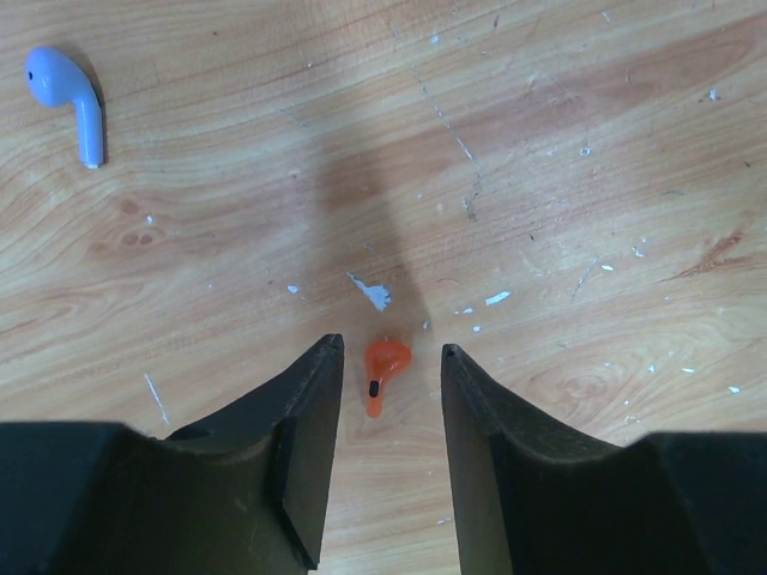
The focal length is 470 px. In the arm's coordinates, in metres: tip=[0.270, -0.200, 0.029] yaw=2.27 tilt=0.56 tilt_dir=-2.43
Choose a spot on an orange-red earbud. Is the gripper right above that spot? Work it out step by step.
Orange-red earbud: pixel (387, 358)
Going straight down, the gripper lands at: (389, 328)
Error right in the image ≈ -0.001 m
Error up in the image ≈ -0.010 m
Image right, in the arm's axes = (cos(yaw), sin(yaw)) = (cos(2.27), sin(2.27)) = (-0.644, 0.765)
Image up, in the arm's axes = (-sin(yaw), cos(yaw)) = (-0.765, -0.644)
Move = error right * image right + error up * image up = -0.001 * (-0.644, 0.765) + (-0.010) * (-0.765, -0.644) = (0.008, 0.006) m
Goal = tip + move = (0.270, -0.200) + (0.008, 0.006) = (0.278, -0.194) m
Distance to move = sqrt(0.008^2 + 0.006^2) = 0.010 m
Lined up (within 0.02 m)? 0.010 < 0.02, so yes
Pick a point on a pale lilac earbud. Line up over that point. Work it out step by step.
Pale lilac earbud: pixel (56, 80)
Going straight down, the gripper lands at: (389, 328)
Error right in the image ≈ -0.093 m
Error up in the image ≈ 0.079 m
Image right, in the arm's axes = (cos(yaw), sin(yaw)) = (cos(2.27), sin(2.27)) = (-0.644, 0.765)
Image up, in the arm's axes = (-sin(yaw), cos(yaw)) = (-0.765, -0.644)
Move = error right * image right + error up * image up = -0.093 * (-0.644, 0.765) + 0.079 * (-0.765, -0.644) = (-0.001, -0.122) m
Goal = tip + move = (0.270, -0.200) + (-0.001, -0.122) = (0.269, -0.322) m
Distance to move = sqrt((-0.001)^2 + (-0.122)^2) = 0.122 m
Lined up already (within 0.02 m)? 0.122 >= 0.02, so no
